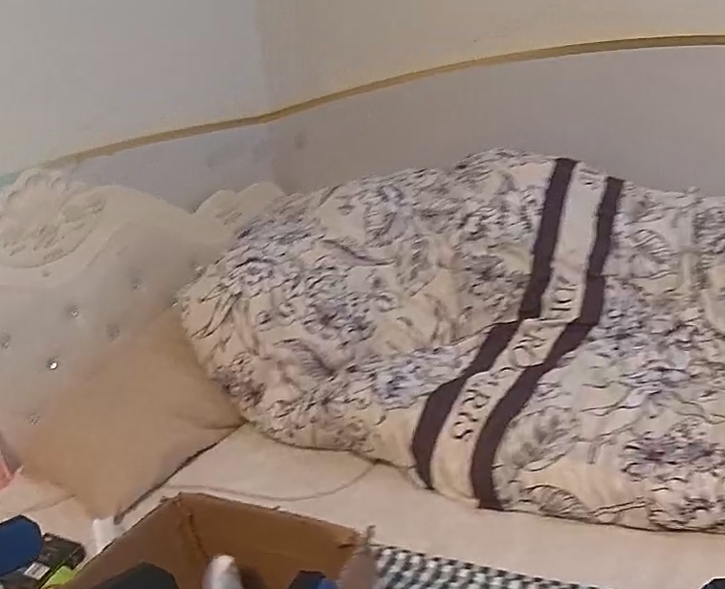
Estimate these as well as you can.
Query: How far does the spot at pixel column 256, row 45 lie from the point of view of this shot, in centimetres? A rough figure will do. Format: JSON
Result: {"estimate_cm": 181}
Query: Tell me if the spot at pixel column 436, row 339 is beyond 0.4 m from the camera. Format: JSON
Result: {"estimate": true}
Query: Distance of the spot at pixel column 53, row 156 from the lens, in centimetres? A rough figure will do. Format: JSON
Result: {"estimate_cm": 132}
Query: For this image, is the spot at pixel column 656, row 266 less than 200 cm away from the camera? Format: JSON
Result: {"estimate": true}
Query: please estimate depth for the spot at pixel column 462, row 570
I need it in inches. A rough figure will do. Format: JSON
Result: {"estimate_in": 21}
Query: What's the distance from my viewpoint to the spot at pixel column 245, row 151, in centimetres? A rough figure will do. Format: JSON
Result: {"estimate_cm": 178}
